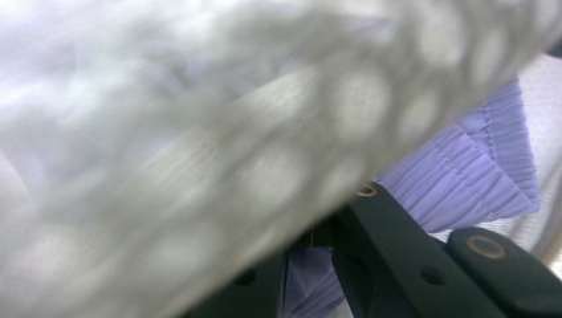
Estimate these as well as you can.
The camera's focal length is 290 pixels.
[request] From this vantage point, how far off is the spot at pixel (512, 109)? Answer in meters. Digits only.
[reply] 0.137
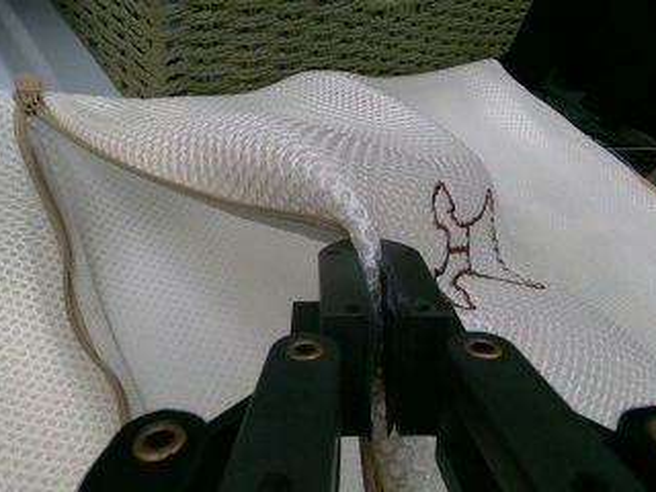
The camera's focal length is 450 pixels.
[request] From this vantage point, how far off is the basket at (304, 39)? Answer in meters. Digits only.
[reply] 0.290
